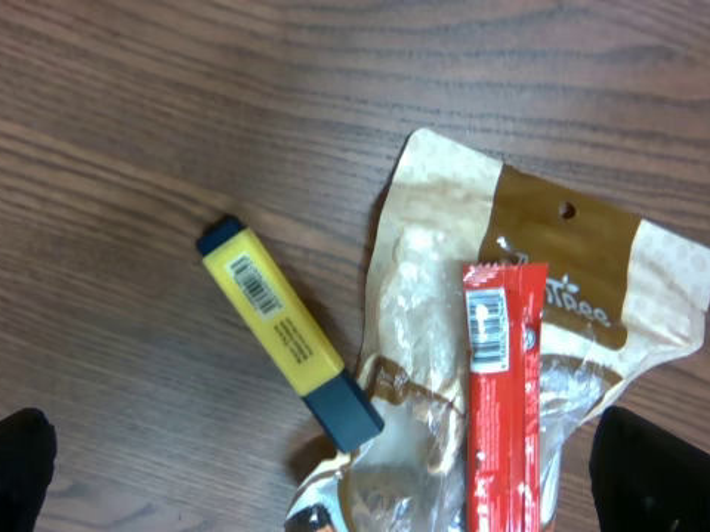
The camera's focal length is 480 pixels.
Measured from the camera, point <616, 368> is 21cm away.
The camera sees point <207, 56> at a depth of 20cm.
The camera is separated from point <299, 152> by 21cm.
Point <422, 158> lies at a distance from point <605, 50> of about 9cm.
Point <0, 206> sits 20cm from the camera.
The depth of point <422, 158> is 22cm.
